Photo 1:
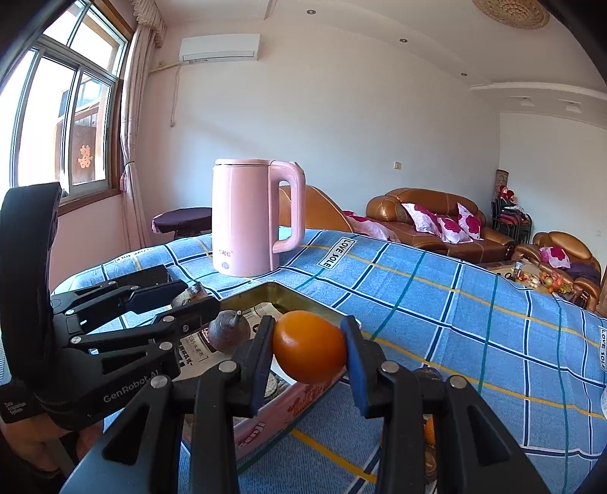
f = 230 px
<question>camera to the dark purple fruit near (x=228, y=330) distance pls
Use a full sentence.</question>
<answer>Along the camera's viewing axis, the dark purple fruit near (x=228, y=330) is 0.22 metres out.</answer>
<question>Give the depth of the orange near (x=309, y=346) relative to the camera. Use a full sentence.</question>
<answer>From where the picture was taken, the orange near (x=309, y=346) is about 0.10 metres away.</answer>
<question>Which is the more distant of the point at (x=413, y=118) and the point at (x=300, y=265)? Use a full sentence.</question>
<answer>Measured from the camera, the farther of the point at (x=413, y=118) and the point at (x=300, y=265) is the point at (x=413, y=118).</answer>
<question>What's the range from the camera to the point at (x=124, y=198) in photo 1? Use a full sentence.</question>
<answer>The distance from the camera to the point at (x=124, y=198) in photo 1 comes out to 1.51 metres.</answer>
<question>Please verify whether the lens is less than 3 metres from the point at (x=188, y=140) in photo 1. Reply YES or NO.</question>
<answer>YES.</answer>
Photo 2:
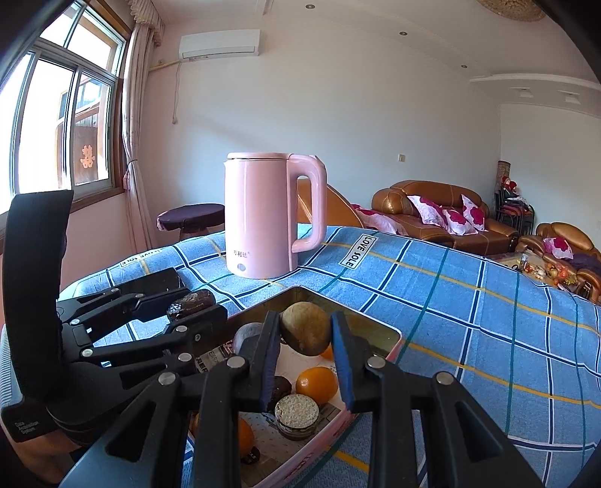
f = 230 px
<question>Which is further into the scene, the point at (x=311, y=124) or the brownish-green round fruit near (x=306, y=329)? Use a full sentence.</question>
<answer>Comparing the point at (x=311, y=124) with the brownish-green round fruit near (x=306, y=329), the object at greater depth is the point at (x=311, y=124).</answer>
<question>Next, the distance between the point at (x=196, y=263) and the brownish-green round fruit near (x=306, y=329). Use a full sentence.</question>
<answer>The segment joining the point at (x=196, y=263) and the brownish-green round fruit near (x=306, y=329) has a length of 0.38 metres.</answer>
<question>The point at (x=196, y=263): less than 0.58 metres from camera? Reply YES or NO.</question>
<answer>YES.</answer>
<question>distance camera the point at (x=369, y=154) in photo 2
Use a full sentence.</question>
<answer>The point at (x=369, y=154) in photo 2 has a depth from the camera of 2.32 metres.</answer>
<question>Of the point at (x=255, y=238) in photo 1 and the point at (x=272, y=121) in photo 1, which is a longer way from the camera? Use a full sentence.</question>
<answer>Of the pair the point at (x=255, y=238) in photo 1 and the point at (x=272, y=121) in photo 1, the one farther out is the point at (x=272, y=121) in photo 1.</answer>
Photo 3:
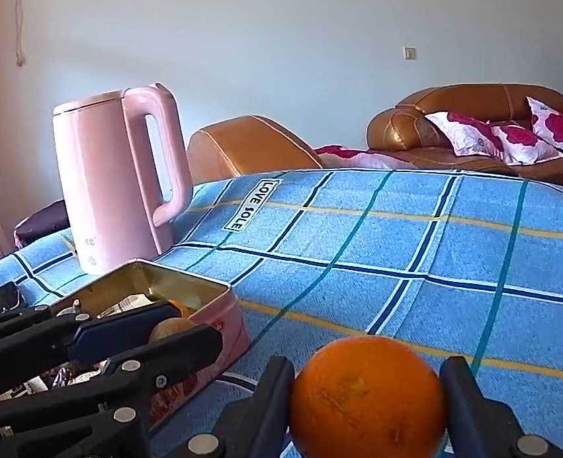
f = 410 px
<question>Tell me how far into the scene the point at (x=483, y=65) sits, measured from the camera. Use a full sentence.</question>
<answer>The camera is separated from the point at (x=483, y=65) by 2.75 metres.</answer>
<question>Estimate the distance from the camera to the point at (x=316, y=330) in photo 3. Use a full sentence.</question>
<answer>In camera coordinates, the point at (x=316, y=330) in photo 3 has a depth of 0.29 metres.</answer>
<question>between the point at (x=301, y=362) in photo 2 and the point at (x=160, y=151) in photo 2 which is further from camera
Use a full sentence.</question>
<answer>Comparing the point at (x=160, y=151) in photo 2 and the point at (x=301, y=362) in photo 2, the more distant object is the point at (x=160, y=151) in photo 2.</answer>
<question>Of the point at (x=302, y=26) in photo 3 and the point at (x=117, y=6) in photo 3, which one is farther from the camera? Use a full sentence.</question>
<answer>In terms of distance to the camera, between the point at (x=117, y=6) in photo 3 and the point at (x=302, y=26) in photo 3 the larger belongs to the point at (x=302, y=26) in photo 3.</answer>
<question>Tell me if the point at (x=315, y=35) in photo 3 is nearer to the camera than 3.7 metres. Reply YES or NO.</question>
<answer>YES.</answer>
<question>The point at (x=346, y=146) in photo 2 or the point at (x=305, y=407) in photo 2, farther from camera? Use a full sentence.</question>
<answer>As for the point at (x=346, y=146) in photo 2 and the point at (x=305, y=407) in photo 2, the farther away is the point at (x=346, y=146) in photo 2.</answer>
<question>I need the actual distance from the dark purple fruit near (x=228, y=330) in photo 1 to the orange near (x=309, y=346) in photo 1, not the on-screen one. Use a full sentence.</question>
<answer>A straight line from the dark purple fruit near (x=228, y=330) in photo 1 to the orange near (x=309, y=346) in photo 1 would be 0.16 metres long.</answer>
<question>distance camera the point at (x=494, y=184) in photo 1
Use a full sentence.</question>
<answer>Looking through the camera, the point at (x=494, y=184) in photo 1 is about 3.03 metres away.</answer>
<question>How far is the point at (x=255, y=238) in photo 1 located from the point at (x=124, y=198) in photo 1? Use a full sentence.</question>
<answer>Between the point at (x=255, y=238) in photo 1 and the point at (x=124, y=198) in photo 1, the distance is 1.91 metres.</answer>
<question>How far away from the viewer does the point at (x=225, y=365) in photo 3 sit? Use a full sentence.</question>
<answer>The estimated depth of the point at (x=225, y=365) in photo 3 from the camera is 0.27 metres.</answer>
